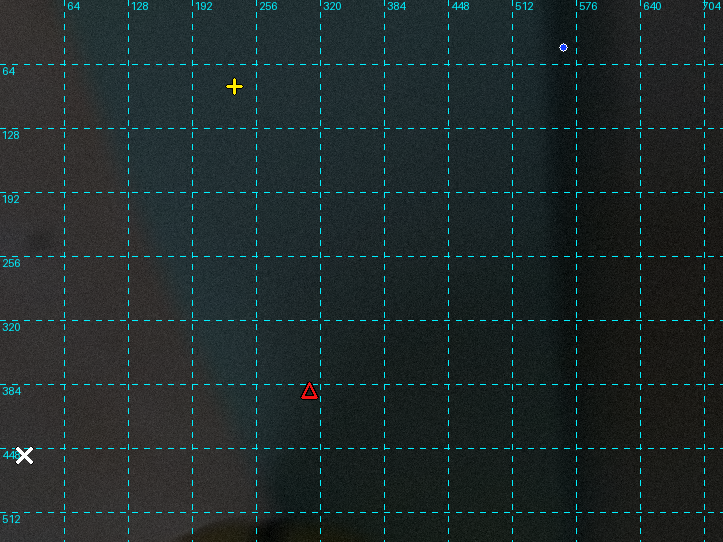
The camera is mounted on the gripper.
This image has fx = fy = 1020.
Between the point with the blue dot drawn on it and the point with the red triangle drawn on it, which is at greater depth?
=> point with the red triangle drawn on it
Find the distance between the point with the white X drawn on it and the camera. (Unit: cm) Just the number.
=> 12.8
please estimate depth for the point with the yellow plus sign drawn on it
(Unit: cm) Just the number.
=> 7.9
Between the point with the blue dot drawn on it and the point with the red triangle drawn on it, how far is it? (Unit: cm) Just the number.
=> 3.6
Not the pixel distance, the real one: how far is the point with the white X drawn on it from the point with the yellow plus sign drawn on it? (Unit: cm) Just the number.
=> 7.0
